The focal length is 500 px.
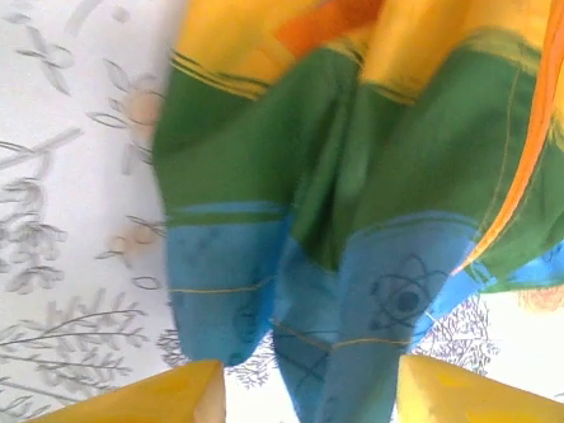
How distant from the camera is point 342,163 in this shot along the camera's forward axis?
138mm

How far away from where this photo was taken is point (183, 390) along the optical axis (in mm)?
79

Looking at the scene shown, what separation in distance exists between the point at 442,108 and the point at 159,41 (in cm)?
9.7

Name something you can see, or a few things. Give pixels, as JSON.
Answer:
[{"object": "blue hem", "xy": [338, 328]}]

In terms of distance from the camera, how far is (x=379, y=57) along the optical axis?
0.434 ft

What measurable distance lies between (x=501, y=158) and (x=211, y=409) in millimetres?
85

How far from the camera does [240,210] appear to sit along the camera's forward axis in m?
0.144

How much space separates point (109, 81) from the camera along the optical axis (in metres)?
0.162

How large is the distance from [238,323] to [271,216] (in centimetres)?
3.3

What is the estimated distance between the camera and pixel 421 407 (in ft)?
0.250

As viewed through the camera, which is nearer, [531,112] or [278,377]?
[531,112]

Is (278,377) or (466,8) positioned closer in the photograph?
(466,8)

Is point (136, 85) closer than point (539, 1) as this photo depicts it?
No

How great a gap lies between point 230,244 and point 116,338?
0.066m

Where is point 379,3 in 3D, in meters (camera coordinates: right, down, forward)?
(0.033, -0.072, 0.167)

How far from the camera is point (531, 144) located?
4.92 inches

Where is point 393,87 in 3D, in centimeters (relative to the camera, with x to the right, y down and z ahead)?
(3.0, -3.4, 13.3)

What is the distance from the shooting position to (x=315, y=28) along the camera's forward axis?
0.540 feet
